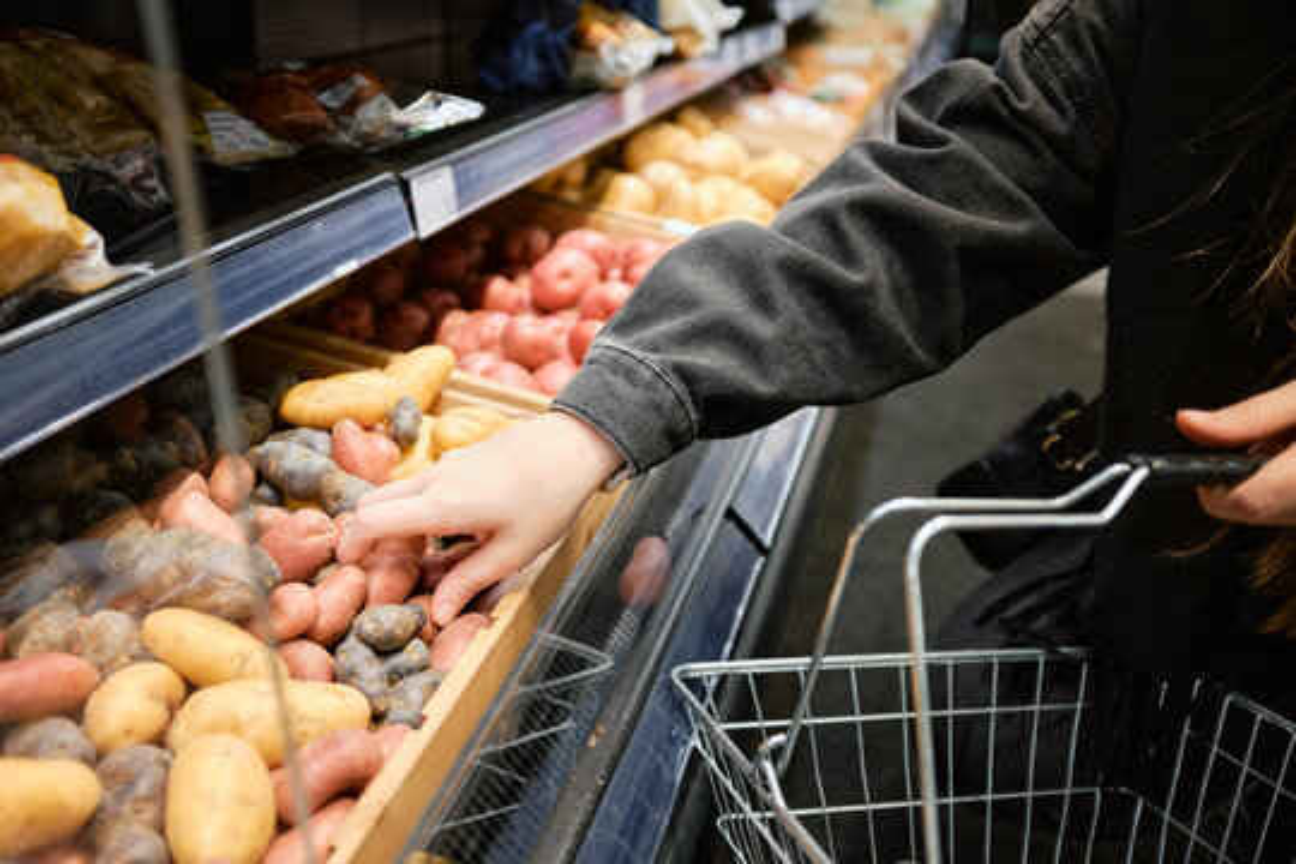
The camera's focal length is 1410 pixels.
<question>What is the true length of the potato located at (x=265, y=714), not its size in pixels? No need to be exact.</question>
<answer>Around 10 centimeters.</answer>
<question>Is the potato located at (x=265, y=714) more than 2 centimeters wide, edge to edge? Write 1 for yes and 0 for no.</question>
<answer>1</answer>
